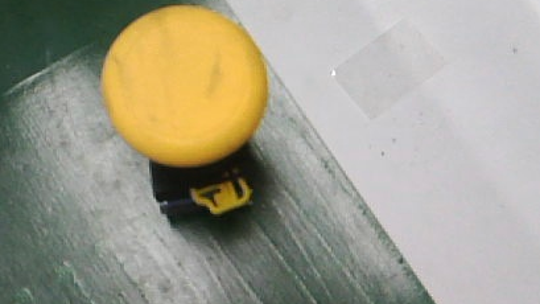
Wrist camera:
### narrower than 0.05 m, the yellow button at <182, 70>? Reply YES or NO.
YES.

### What's the camera depth reading for the yellow button at <182, 70> in m? No need to be exact.
0.15 m.

